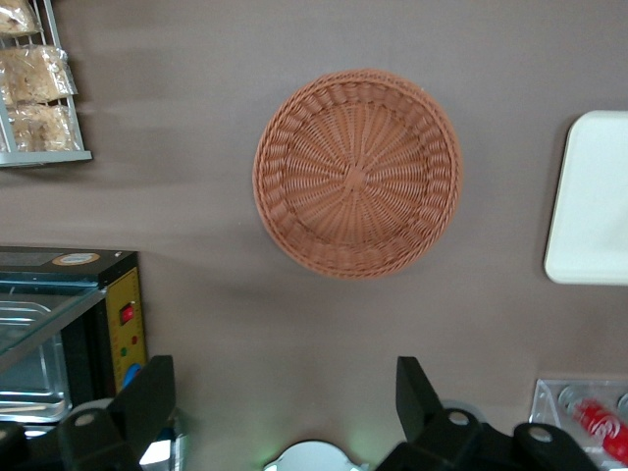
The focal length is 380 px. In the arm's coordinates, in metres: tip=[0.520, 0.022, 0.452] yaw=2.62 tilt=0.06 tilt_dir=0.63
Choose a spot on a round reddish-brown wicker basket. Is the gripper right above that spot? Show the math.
Round reddish-brown wicker basket: pixel (358, 167)
Going straight down, the gripper lands at: (314, 211)
Gap right in the image ≈ 0.068 m
Gap up in the image ≈ 0.067 m
Image right, in the arm's axes = (cos(yaw), sin(yaw)) = (cos(2.62), sin(2.62)) = (-0.867, 0.498)
Image up, in the arm's axes = (-sin(yaw), cos(yaw)) = (-0.498, -0.867)
Move = gap right * image right + gap up * image up = 0.068 * (-0.867, 0.498) + 0.067 * (-0.498, -0.867) = (-0.092, -0.024) m
Goal = tip + move = (0.520, 0.022) + (-0.092, -0.024) = (0.428, -0.002) m
Length of the move = sqrt((-0.092)^2 + (-0.024)^2) = 0.095 m
Lined up (within 0.02 m)? 0.095 >= 0.02, so no
